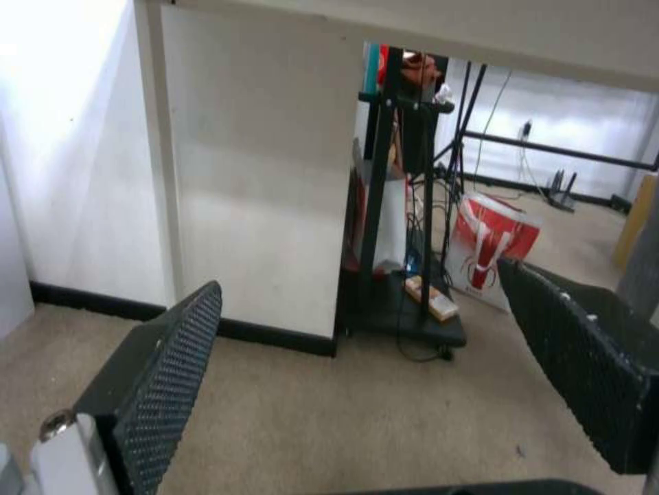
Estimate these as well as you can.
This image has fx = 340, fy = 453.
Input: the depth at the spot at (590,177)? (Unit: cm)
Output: Around 286.2cm.
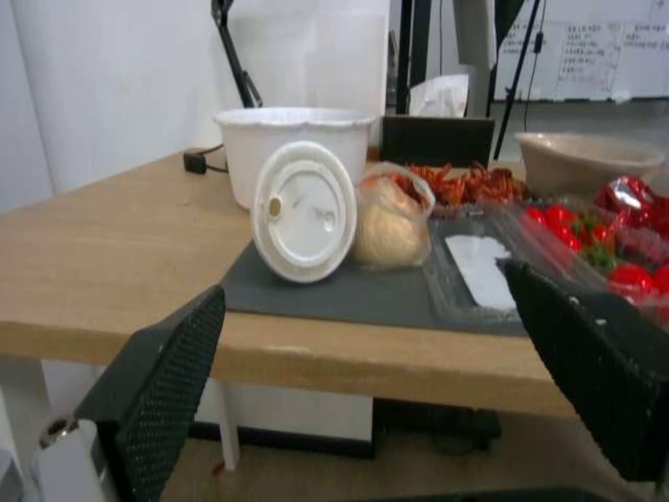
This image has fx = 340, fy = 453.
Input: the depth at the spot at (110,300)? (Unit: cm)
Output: Around 26.0cm.
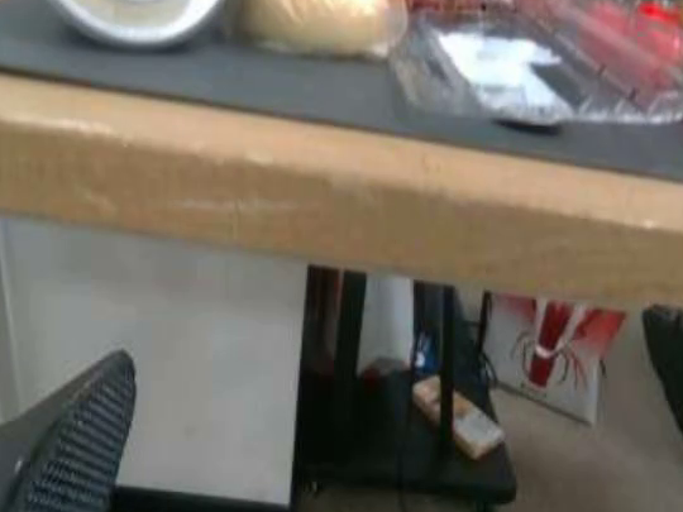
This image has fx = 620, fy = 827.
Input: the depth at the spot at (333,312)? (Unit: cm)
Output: Around 121.6cm.
